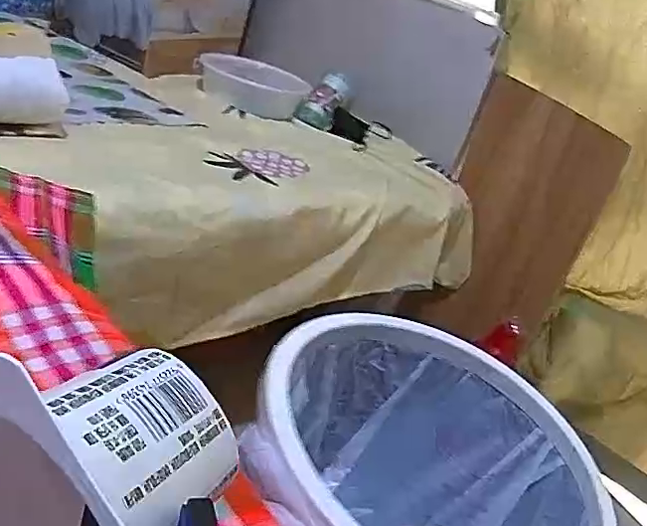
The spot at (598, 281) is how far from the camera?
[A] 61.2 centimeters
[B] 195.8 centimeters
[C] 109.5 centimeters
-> C
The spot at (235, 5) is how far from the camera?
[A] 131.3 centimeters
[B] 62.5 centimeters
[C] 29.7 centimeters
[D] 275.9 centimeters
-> A
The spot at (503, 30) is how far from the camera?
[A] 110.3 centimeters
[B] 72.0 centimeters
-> A
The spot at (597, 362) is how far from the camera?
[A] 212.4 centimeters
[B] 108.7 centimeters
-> B
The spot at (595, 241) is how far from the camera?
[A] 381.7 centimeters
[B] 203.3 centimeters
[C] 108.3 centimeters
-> C
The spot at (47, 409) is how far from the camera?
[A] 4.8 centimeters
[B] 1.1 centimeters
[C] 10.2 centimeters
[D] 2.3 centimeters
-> C
